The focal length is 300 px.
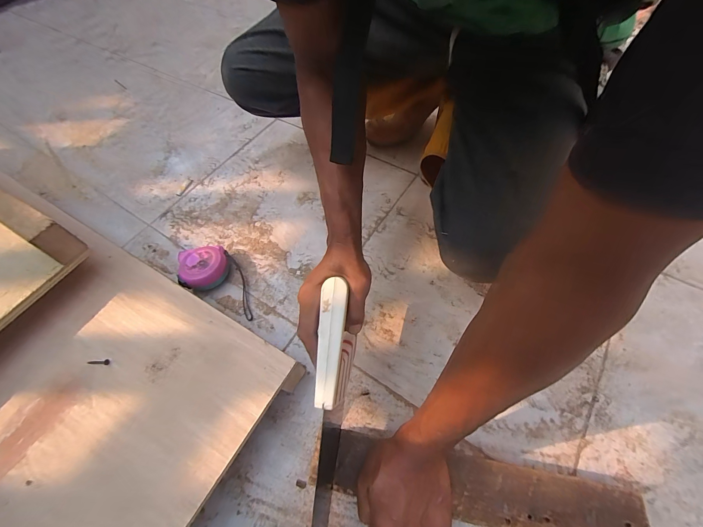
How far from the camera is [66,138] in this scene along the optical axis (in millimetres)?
785

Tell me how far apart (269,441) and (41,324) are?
1.152ft

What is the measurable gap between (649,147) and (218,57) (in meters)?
1.190

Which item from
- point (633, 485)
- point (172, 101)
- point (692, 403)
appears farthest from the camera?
point (172, 101)

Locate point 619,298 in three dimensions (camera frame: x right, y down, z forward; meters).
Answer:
(0.153, 0.020, 0.170)

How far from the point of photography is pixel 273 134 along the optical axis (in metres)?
0.743

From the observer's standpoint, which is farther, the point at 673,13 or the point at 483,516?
the point at 483,516

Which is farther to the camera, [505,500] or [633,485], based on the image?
[633,485]

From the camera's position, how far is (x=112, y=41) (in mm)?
1061

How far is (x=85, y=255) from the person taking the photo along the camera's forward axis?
0.446 meters

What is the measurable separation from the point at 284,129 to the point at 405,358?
61.6 cm

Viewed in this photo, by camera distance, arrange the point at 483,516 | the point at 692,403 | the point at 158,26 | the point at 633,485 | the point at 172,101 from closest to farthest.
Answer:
the point at 483,516, the point at 633,485, the point at 692,403, the point at 172,101, the point at 158,26

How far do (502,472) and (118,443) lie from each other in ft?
1.445

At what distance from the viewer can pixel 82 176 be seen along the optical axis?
701mm

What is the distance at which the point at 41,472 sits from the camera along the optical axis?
335 millimetres

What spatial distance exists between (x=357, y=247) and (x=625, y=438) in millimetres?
423

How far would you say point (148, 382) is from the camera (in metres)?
0.379

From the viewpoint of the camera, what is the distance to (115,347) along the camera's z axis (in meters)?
0.406

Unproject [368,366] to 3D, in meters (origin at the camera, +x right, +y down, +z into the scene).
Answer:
(0.026, 0.153, 0.443)

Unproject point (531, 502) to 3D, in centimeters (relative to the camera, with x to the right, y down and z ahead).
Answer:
(19.1, 25.3, 31.5)

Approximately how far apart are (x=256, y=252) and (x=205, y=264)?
0.300ft

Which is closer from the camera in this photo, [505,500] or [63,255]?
[505,500]

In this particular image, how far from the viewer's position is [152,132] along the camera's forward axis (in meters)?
0.782
